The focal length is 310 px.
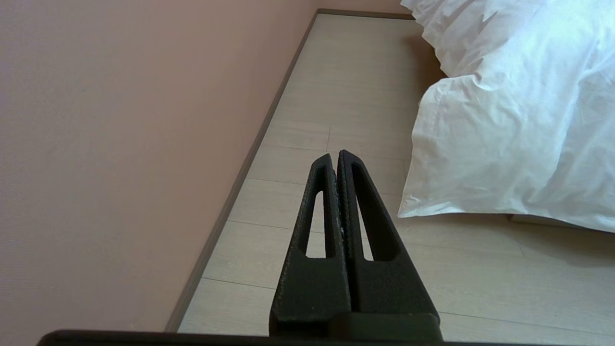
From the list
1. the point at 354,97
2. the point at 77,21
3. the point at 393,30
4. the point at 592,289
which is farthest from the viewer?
the point at 393,30

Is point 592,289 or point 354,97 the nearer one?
point 592,289

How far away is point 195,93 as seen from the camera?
2.240 ft

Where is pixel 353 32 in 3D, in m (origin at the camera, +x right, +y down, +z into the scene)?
(0.327, -1.046, 2.301)

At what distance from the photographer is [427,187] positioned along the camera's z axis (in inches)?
30.43

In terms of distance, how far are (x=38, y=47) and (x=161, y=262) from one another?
0.422m

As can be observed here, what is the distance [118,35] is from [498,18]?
0.773 m

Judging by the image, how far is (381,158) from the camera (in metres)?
1.190

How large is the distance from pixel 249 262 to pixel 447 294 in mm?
511

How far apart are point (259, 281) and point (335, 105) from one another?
0.942 meters

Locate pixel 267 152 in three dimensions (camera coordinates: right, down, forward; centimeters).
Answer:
(-15.8, -8.8, 119.3)

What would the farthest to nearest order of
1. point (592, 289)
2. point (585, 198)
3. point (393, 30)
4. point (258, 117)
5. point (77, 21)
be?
point (393, 30) > point (258, 117) > point (592, 289) > point (585, 198) > point (77, 21)

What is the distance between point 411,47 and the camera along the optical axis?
211.4 centimetres

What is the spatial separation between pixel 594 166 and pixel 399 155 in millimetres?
599

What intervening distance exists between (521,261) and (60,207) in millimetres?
1021

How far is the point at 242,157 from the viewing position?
3.462ft

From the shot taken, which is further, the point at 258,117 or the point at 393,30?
the point at 393,30

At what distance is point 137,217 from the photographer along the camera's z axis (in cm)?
52.6

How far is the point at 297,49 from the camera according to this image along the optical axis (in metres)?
1.867

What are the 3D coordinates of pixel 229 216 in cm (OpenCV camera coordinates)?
(-24.0, 12.2, 95.6)

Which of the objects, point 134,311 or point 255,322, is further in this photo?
point 255,322

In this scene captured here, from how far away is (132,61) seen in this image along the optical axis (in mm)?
472

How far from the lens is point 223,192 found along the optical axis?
916 millimetres
